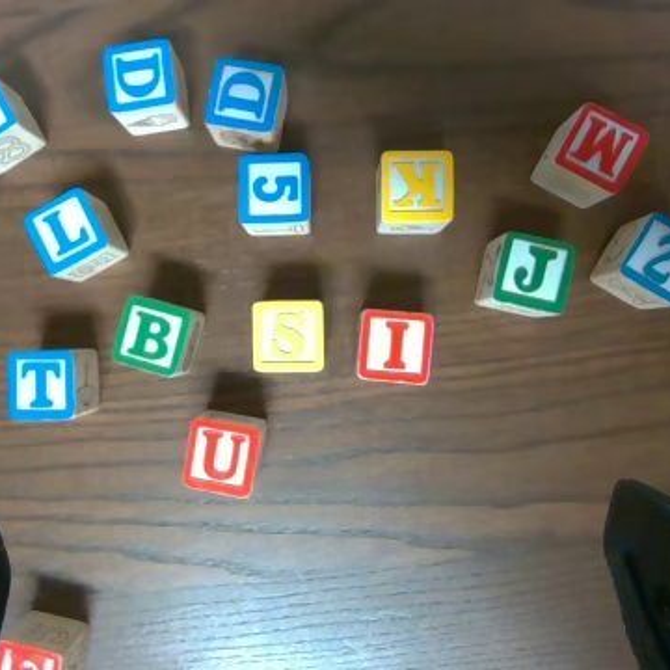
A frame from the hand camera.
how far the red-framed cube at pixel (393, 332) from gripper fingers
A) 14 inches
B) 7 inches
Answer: B) 7 inches
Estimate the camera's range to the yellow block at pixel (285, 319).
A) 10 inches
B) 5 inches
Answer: A) 10 inches
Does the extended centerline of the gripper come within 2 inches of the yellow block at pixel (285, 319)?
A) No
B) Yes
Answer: B) Yes
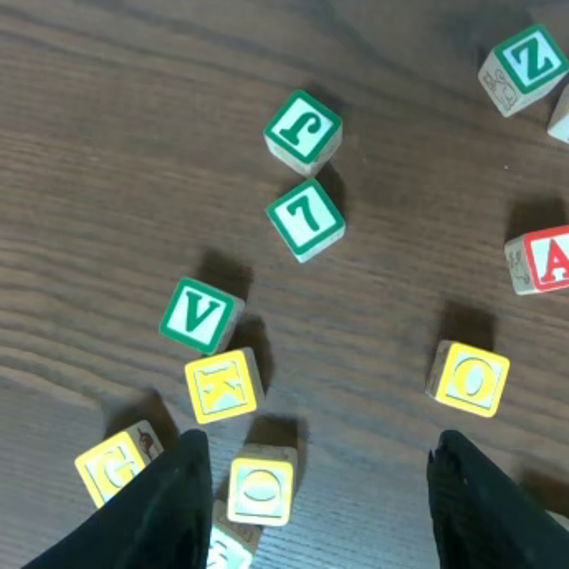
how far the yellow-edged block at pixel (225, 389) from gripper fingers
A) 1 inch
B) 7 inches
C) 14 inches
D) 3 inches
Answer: B) 7 inches
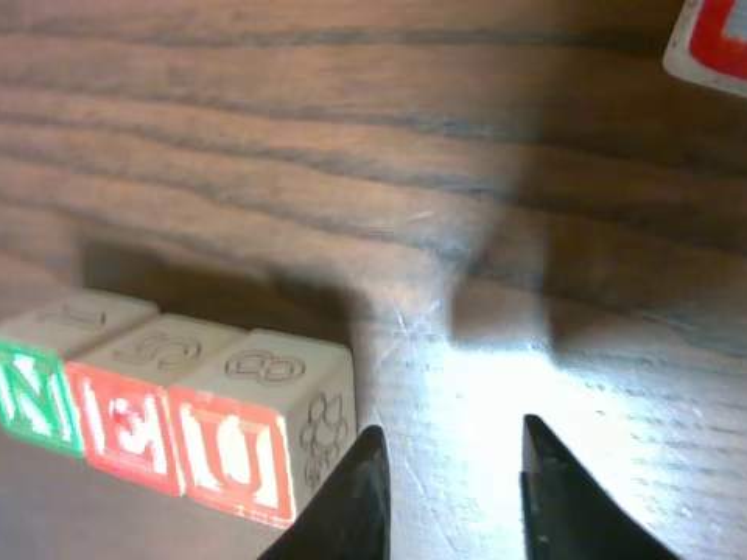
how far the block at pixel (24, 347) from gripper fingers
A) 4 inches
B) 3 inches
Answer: A) 4 inches
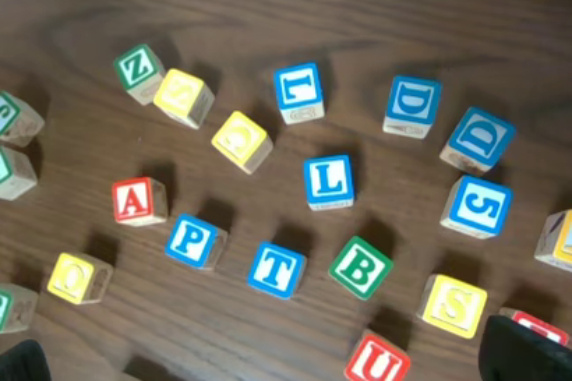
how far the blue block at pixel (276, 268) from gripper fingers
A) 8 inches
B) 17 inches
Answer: A) 8 inches
